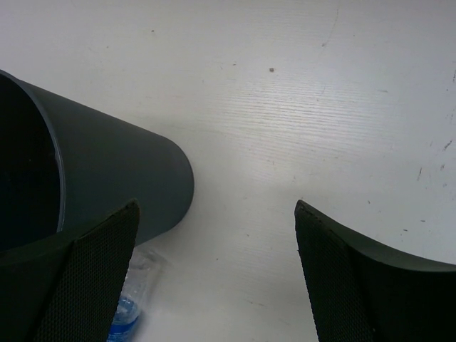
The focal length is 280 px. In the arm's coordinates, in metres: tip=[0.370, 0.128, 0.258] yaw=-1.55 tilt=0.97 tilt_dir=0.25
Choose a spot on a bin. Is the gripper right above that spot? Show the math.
Bin: pixel (85, 178)
Going straight down, the gripper lands at: (279, 195)
Offset right in the image: about -0.106 m
Offset up in the image: about 0.015 m
Image right, in the arm's axes = (cos(yaw), sin(yaw)) = (cos(-1.55), sin(-1.55)) = (0.021, -1.000)
Image up, in the arm's axes = (-sin(yaw), cos(yaw)) = (1.000, 0.021)
Move = offset right * image right + offset up * image up = -0.106 * (0.021, -1.000) + 0.015 * (1.000, 0.021) = (0.013, 0.106) m
Target = tip + move = (0.370, 0.128) + (0.013, 0.106) = (0.383, 0.234) m
Length of the move = sqrt(0.013^2 + 0.106^2) = 0.107 m
Lined up (within 0.02 m)? 0.107 >= 0.02, so no
